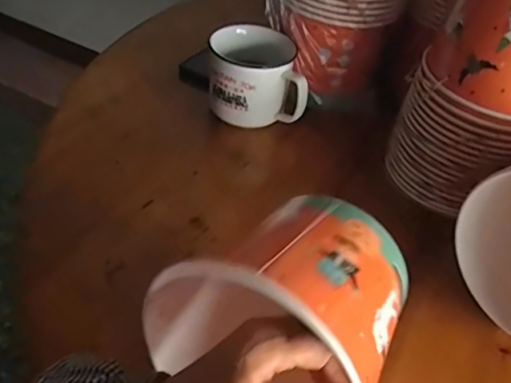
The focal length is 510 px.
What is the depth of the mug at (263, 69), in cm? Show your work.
Opposite edges: (255, 24), (255, 128)
True size ≈ 13.2 cm
Apparent size = 128 − 24 = 104 px
Depth = focal length × true size ÷ apparent size = 510 × 13.2 ÷ 104 = 64.7 cm
